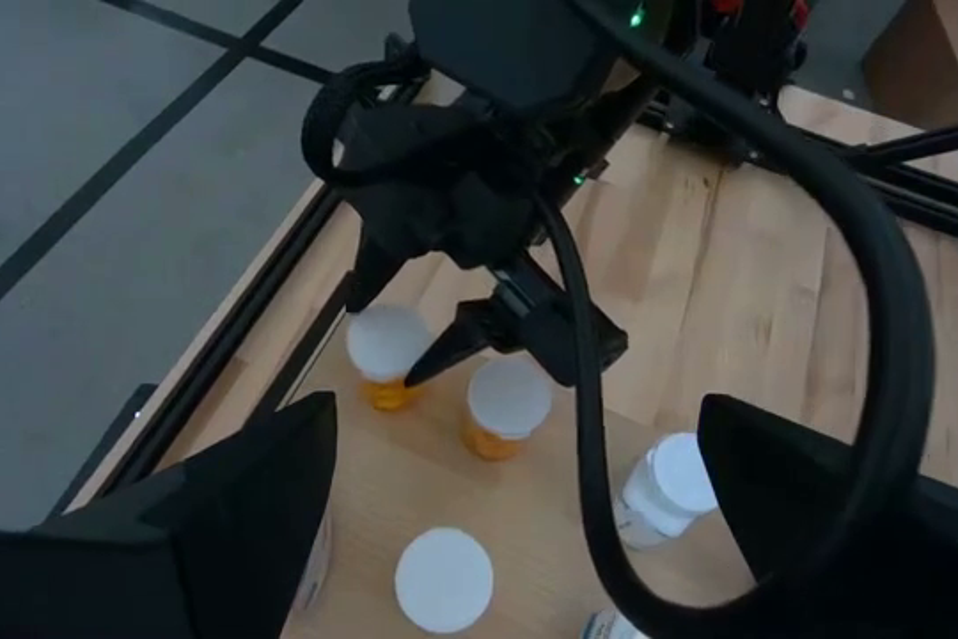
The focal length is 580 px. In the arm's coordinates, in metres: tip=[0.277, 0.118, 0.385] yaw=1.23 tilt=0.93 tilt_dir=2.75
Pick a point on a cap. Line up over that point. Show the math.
Cap: pixel (444, 574)
Where the gripper would land: (471, 585)
Gap right in the picture ≈ -0.012 m
Gap up in the picture ≈ 0.004 m
Picture right, in the arm's axes = (cos(yaw), sin(yaw)) = (cos(1.23), sin(1.23)) = (0.334, 0.942)
Picture up, in the arm's axes = (-sin(yaw), cos(yaw)) = (-0.942, 0.334)
Move = gap right × picture right + gap up × picture up = -0.012 × (0.334, 0.942) + 0.004 × (-0.942, 0.334) = (-0.008, -0.010) m
Goal = tip + move = (0.277, 0.118) + (-0.008, -0.010) = (0.269, 0.108) m
Length of the move = √((-0.008)² + (-0.010)²) = 0.013 m
Already lined up (within 0.02 m)? 0.013 < 0.02, so yes
